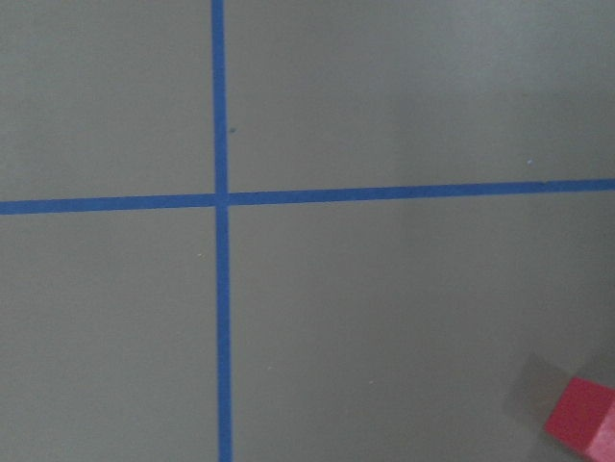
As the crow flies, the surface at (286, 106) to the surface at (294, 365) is 213 millimetres.
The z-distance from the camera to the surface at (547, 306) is 372 millimetres.
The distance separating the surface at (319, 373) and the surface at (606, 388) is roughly 226 millimetres.
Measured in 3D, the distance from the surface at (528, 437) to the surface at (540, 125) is 264 millimetres.
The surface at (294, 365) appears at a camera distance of 355 millimetres.
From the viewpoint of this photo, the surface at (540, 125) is 392 millimetres away.
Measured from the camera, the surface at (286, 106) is 376 millimetres away.
